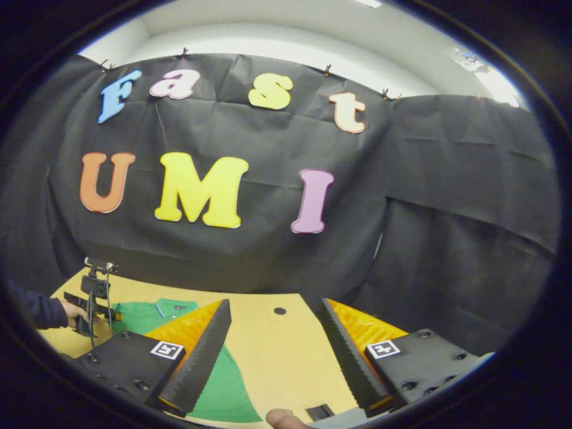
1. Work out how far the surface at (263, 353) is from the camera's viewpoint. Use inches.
That's 17.1 in.
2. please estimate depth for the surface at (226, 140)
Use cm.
The depth is 71.6 cm.
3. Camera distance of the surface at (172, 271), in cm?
Maybe 69.1 cm.
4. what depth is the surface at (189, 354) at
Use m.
It's about 0.059 m away.
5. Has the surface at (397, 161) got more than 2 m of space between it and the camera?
No
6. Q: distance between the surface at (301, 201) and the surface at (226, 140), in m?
About 0.438 m, straight-line.
